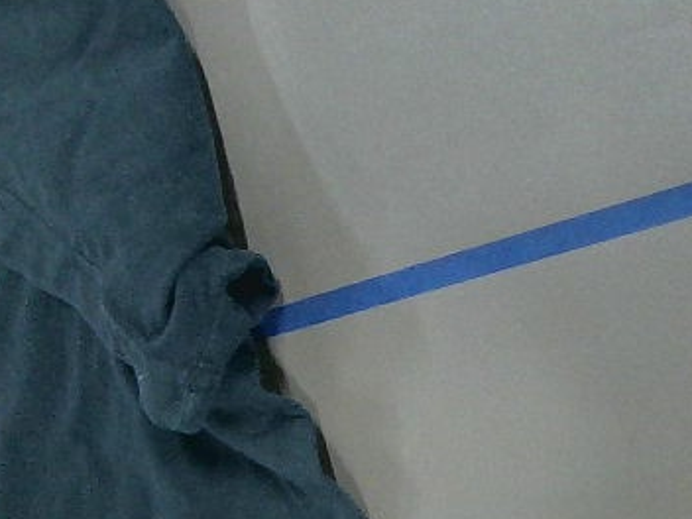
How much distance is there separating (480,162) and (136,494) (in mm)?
178

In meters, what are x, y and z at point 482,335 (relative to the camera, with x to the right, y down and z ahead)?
(0.045, 0.025, 0.294)

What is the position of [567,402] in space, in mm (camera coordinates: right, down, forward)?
(70, 45, 282)

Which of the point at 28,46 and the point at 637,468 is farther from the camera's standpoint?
the point at 28,46

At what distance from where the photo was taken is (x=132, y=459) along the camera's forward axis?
34.7cm

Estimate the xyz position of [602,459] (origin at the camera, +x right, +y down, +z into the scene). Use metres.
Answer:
(0.081, 0.063, 0.277)

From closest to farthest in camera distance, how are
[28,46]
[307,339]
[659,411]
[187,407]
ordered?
[659,411] → [187,407] → [307,339] → [28,46]

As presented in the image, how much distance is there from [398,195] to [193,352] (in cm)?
8.4

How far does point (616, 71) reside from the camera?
28.0 centimetres

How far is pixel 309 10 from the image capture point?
323 mm

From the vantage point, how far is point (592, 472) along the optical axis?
0.278m

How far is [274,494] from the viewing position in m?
0.319

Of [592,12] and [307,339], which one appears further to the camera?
[307,339]

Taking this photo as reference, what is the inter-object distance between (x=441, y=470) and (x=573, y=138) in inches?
4.60

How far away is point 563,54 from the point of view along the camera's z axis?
287mm

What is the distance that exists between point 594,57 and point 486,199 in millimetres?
55

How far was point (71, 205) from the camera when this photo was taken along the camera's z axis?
33.0 cm

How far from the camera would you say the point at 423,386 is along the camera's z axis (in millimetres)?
301

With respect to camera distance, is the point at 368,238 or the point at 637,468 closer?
the point at 637,468

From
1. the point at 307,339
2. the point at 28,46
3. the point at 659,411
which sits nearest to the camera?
the point at 659,411

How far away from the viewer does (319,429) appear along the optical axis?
1.041 feet

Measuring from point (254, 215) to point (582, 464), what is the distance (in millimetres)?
143

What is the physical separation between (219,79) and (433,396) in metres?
0.136
